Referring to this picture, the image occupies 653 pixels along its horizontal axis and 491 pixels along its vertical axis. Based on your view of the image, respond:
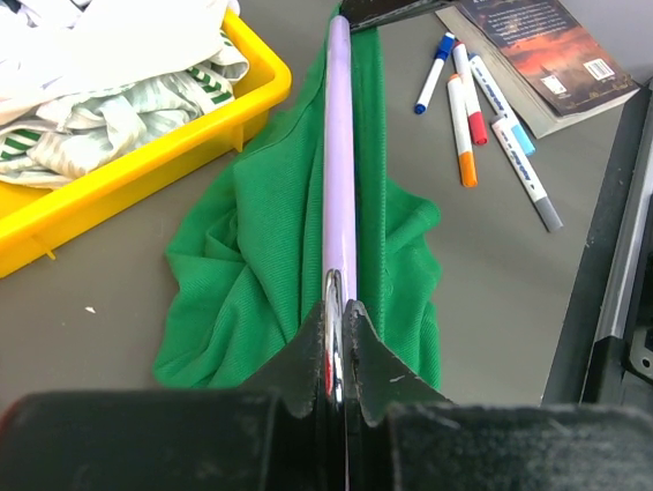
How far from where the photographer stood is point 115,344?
28.4 cm

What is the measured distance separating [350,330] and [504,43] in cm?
44.0

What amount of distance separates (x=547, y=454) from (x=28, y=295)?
32.8 cm

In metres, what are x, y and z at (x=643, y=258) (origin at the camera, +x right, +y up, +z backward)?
(0.280, -0.011, -0.388)

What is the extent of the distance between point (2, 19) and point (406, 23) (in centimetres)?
35.1

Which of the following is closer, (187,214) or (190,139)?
(190,139)

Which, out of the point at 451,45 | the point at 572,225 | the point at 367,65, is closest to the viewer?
the point at 367,65

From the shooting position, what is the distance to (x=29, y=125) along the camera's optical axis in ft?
0.964

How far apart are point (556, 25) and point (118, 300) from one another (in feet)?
1.678

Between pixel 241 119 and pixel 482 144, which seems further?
pixel 482 144

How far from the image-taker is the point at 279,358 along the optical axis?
3.78 inches

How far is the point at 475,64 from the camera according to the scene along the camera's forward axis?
448 mm

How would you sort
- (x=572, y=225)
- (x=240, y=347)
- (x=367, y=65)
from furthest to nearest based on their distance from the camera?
(x=572, y=225) > (x=367, y=65) > (x=240, y=347)

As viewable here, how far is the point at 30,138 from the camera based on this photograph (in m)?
0.305

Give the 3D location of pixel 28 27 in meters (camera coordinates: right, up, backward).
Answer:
(-0.190, 0.139, -0.291)

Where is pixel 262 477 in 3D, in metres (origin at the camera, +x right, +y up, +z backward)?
(-0.005, -0.017, -0.034)

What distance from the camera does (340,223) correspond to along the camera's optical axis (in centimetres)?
15.6

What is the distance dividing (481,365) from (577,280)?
129 mm

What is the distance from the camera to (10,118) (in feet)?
0.941

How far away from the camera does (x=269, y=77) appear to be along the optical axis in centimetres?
33.1

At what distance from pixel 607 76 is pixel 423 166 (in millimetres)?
247

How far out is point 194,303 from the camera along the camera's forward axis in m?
0.287

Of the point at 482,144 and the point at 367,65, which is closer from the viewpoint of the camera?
the point at 367,65
